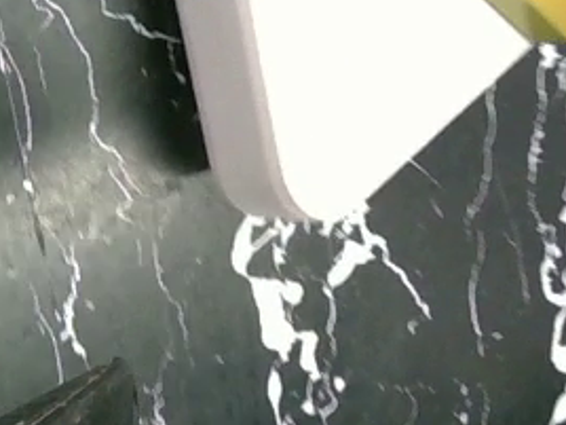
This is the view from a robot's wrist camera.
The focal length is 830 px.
Tell me how far into the scene the spot at pixel <512, 75> sits, measured from the camera. A rough figure will do.

293 millimeters.

So how far away from us is the spot at pixel <275, 168> in this picture? A rough figure will do.

The camera is 189 millimeters from the spot at pixel <275, 168>.

The spot at pixel <43, 123> closer than the spot at pixel <560, 356>?

yes

Tell me the distance between the spot at pixel <231, 138> and the spot at pixel <560, 356>. A rough figure will do.

The distance is about 223 millimeters.

What's the camera depth reading for the spot at pixel <62, 64>? A rough figure will do.

Roughly 208 millimeters from the viewpoint.

How far off is the spot at pixel <512, 75> from the spot at pixel <275, 168>? A rough figure will do.

roughly 139 millimeters

Report the depth value at the spot at pixel <231, 138>. A rough figure will do.

The camera is 197 millimeters from the spot at pixel <231, 138>.

How far do you reckon the spot at pixel <273, 5> is from the spot at pixel <43, 123>? A rough figure will do.

Around 65 millimeters, point to point.

